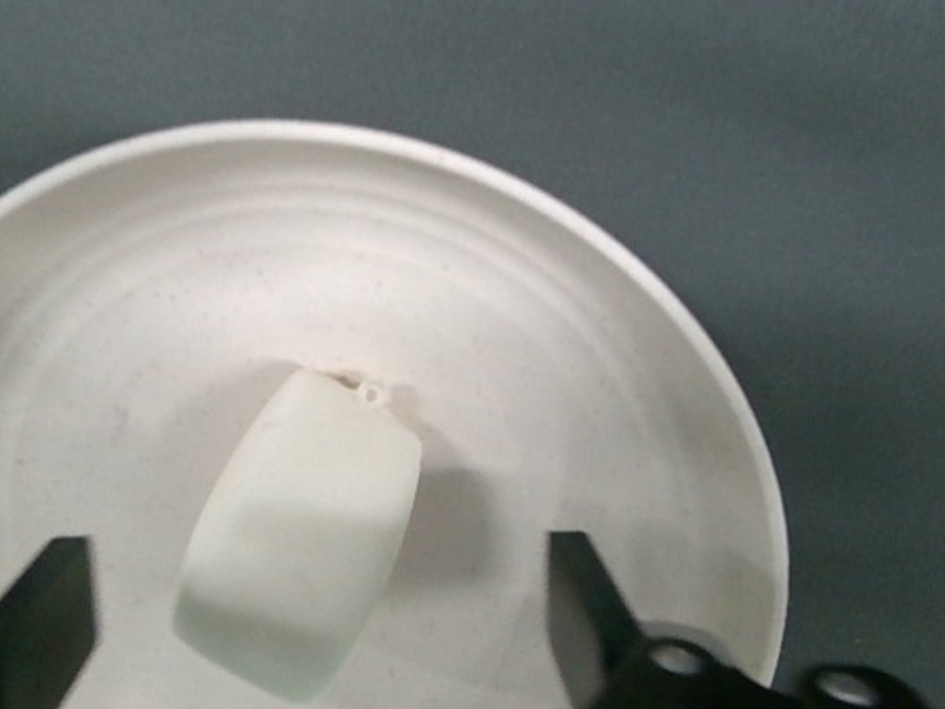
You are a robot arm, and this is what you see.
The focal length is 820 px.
Only counting the approach direction, the plate at <66, 377> is forward of the fingertip plane by 2.1 centimetres.
Laterally, the plate at <66, 377> lies away from the gripper tips by 5.9 centimetres left.
